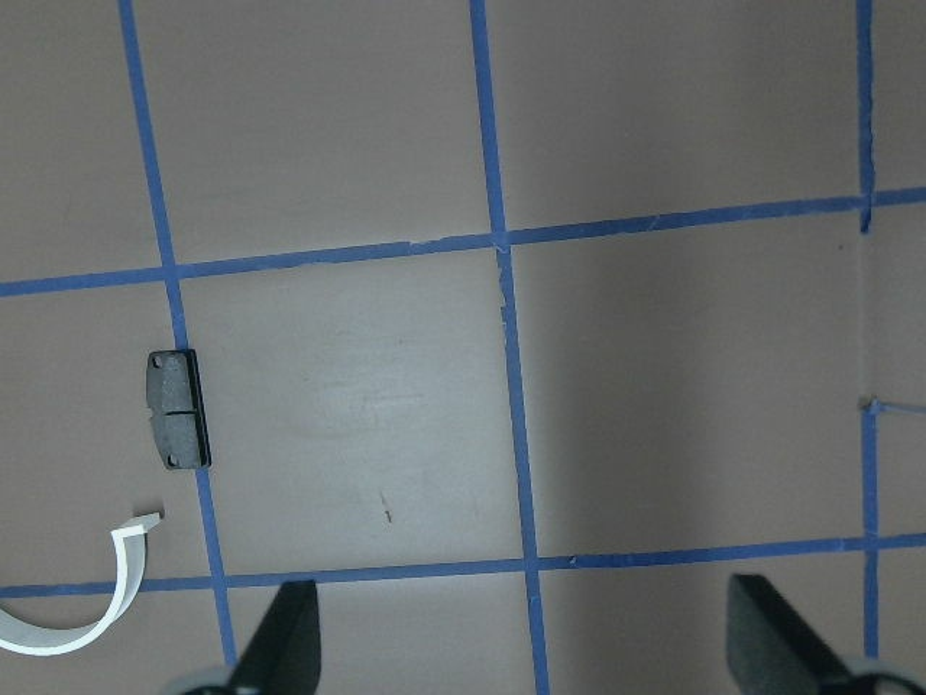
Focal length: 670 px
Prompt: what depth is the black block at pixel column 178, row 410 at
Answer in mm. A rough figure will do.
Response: 490 mm

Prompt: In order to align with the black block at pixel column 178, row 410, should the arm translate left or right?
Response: Left

